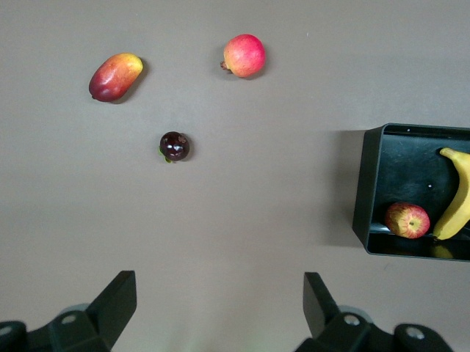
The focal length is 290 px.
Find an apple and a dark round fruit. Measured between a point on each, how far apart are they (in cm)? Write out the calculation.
Apple: pixel (407, 219), depth ≈ 54.9 cm
Dark round fruit: pixel (173, 143), depth ≈ 56.7 cm
Offset in the image plane ≈ 48.1 cm
Depth offset = 56.7 - 54.9 = 1.8 cm
Distance = √(offset in the image plane² + depth offset²) = √(48.1² + 1.8²) = 48.1 cm
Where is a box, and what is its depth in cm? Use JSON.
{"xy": [404, 168], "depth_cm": 60.0}
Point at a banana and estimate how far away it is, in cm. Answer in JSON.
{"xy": [456, 215], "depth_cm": 56.8}
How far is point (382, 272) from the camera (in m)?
0.640
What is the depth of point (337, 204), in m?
0.621
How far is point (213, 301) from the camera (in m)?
0.672
